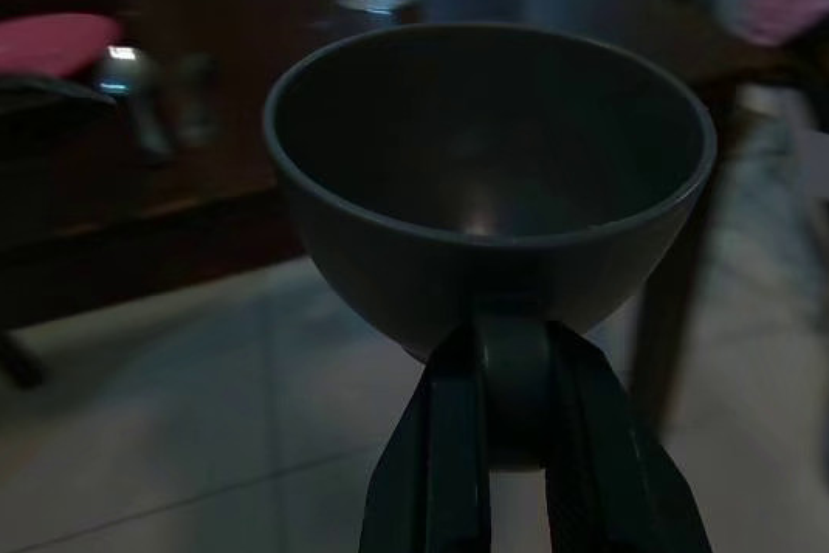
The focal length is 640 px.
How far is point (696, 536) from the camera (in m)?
0.068
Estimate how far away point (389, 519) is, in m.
0.070
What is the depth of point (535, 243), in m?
0.095
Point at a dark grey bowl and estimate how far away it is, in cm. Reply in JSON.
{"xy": [471, 166], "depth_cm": 17.7}
